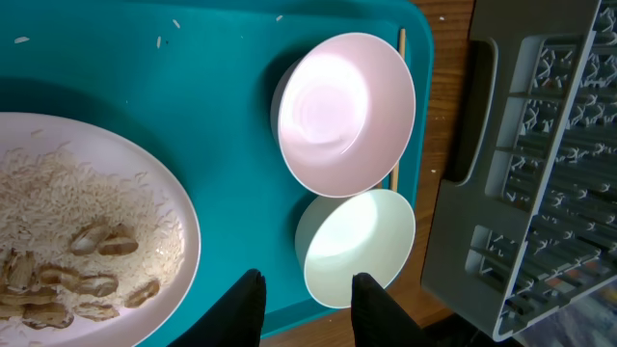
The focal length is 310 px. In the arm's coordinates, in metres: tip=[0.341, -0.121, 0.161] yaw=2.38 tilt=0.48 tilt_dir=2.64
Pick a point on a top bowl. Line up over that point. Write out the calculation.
Top bowl: pixel (343, 101)
Where the gripper would land: (208, 152)
Error right in the image: about 0.114 m
Error up in the image: about 0.034 m
Image right, in the arm's axes = (cos(yaw), sin(yaw)) = (cos(2.38), sin(2.38)) = (-0.724, 0.690)
Image up, in the arm's axes = (-sin(yaw), cos(yaw)) = (-0.690, -0.724)
Move = error right * image right + error up * image up = 0.114 * (-0.724, 0.690) + 0.034 * (-0.690, -0.724) = (-0.106, 0.054) m
Goal = tip + move = (0.341, -0.121) + (-0.106, 0.054) = (0.235, -0.067) m
Distance to move = sqrt((-0.106)^2 + 0.054^2) = 0.119 m
Lined up before moving (within 0.02 m)? 0.119 >= 0.02, so no
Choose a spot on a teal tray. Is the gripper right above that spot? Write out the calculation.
Teal tray: pixel (178, 95)
Where the gripper would land: (208, 152)
Error right in the image: about -0.017 m
Error up in the image: about 0.042 m
Image right, in the arm's axes = (cos(yaw), sin(yaw)) = (cos(2.38), sin(2.38)) = (-0.724, 0.690)
Image up, in the arm's axes = (-sin(yaw), cos(yaw)) = (-0.690, -0.724)
Move = error right * image right + error up * image up = -0.017 * (-0.724, 0.690) + 0.042 * (-0.690, -0.724) = (-0.017, -0.042) m
Goal = tip + move = (0.341, -0.121) + (-0.017, -0.042) = (0.324, -0.163) m
Distance to move = sqrt((-0.017)^2 + (-0.042)^2) = 0.045 m
Lined up (within 0.02 m)? 0.045 >= 0.02, so no
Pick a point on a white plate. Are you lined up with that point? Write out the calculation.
White plate: pixel (117, 157)
Where the gripper would land: (208, 152)
Error right in the image: about -0.060 m
Error up in the image: about 0.005 m
Image right, in the arm's axes = (cos(yaw), sin(yaw)) = (cos(2.38), sin(2.38)) = (-0.724, 0.690)
Image up, in the arm's axes = (-sin(yaw), cos(yaw)) = (-0.690, -0.724)
Move = error right * image right + error up * image up = -0.060 * (-0.724, 0.690) + 0.005 * (-0.690, -0.724) = (0.040, -0.045) m
Goal = tip + move = (0.341, -0.121) + (0.040, -0.045) = (0.381, -0.166) m
Distance to move = sqrt(0.040^2 + (-0.045)^2) = 0.060 m
Lined up (within 0.02 m)? 0.060 >= 0.02, so no
